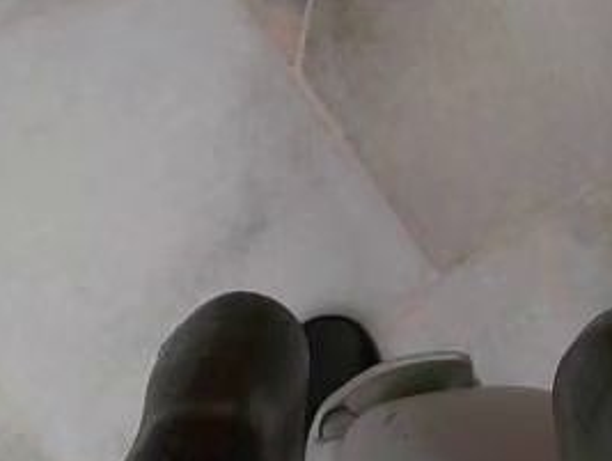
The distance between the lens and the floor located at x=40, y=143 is 655 mm.
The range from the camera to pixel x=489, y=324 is 631 mm.
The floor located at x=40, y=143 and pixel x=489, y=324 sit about 331 mm from each other.
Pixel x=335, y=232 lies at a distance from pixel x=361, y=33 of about 138 mm.
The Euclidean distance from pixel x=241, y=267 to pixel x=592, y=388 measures 559 mm.
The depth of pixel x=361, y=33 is 652 mm.
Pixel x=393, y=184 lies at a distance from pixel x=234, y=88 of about 126 mm.
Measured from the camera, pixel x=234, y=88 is 653 mm away.
